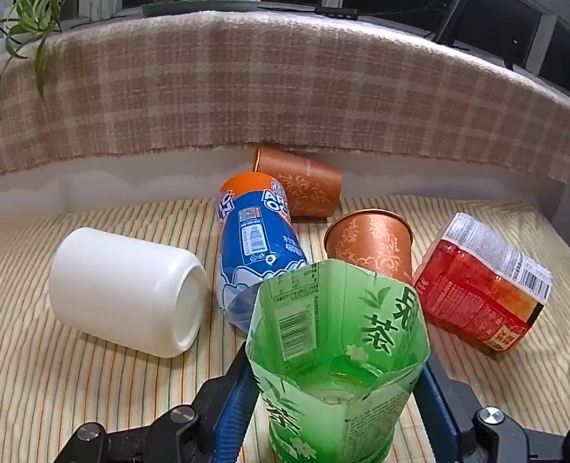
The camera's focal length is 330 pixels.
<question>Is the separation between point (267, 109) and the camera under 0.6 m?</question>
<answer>Yes.</answer>
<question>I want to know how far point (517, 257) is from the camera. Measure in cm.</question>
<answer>20.0</answer>
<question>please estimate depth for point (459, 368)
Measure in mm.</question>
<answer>213</answer>
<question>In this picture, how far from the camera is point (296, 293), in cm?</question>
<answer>12.7</answer>
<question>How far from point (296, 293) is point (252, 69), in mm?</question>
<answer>233</answer>
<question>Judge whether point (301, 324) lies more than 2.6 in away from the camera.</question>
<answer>Yes.</answer>
